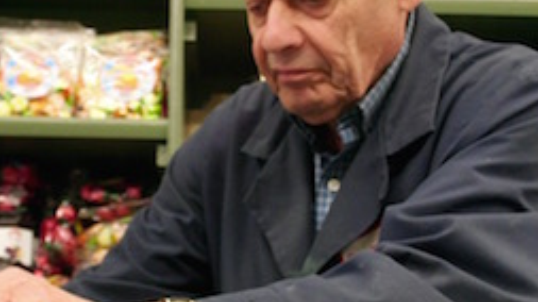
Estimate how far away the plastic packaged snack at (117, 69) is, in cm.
217.8
